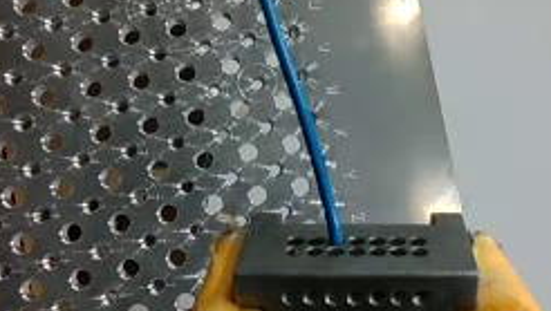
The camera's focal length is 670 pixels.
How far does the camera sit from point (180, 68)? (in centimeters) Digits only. 30.6
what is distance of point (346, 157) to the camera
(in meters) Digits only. 0.306
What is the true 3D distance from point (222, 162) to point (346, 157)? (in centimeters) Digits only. 5.5
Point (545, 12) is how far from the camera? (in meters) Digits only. 0.326
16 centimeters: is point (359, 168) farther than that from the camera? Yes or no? yes
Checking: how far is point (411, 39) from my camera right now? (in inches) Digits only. 12.2
